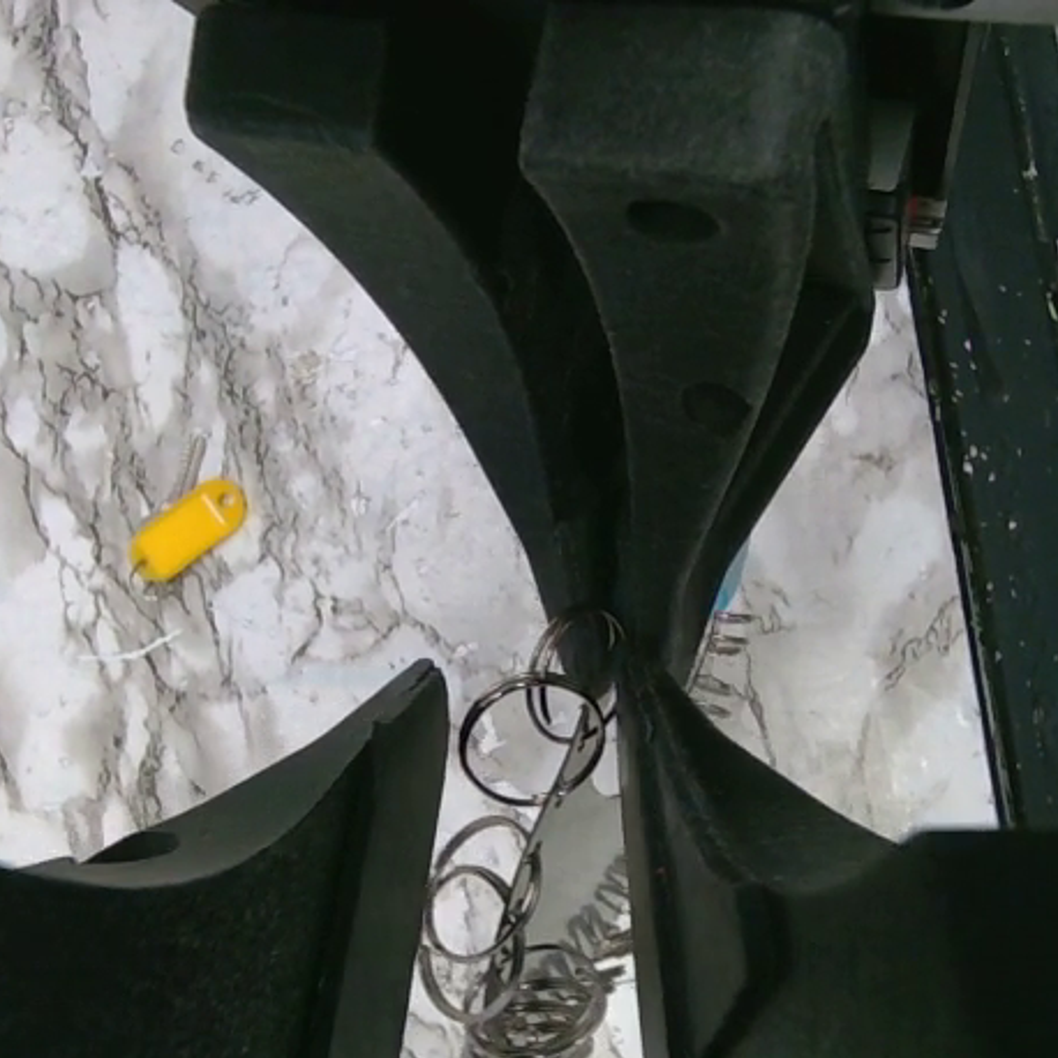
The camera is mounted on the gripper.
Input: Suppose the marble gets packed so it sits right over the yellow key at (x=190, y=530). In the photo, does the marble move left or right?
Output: right
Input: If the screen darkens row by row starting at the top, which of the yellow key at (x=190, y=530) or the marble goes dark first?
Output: the marble
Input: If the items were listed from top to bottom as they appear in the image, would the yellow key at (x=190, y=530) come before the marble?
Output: no
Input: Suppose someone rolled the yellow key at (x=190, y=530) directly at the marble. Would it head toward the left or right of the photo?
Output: left
